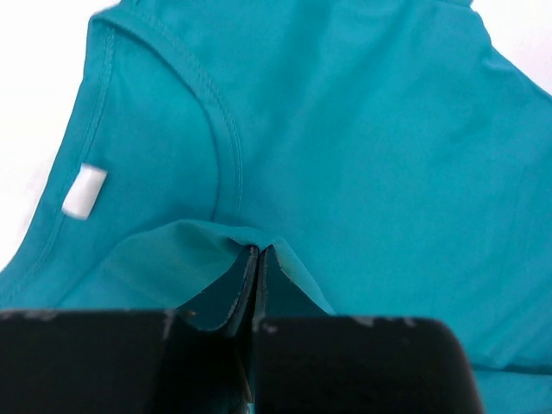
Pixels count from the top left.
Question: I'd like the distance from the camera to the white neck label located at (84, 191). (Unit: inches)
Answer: The white neck label located at (84, 191) sits about 6.9 in away.

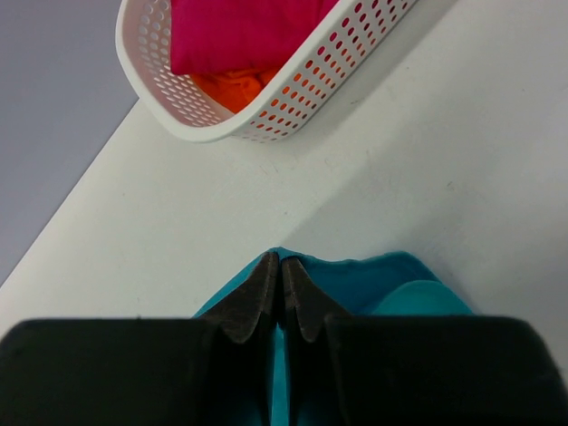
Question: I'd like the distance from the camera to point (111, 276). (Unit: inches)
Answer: Point (111, 276) sits about 16.5 in away.

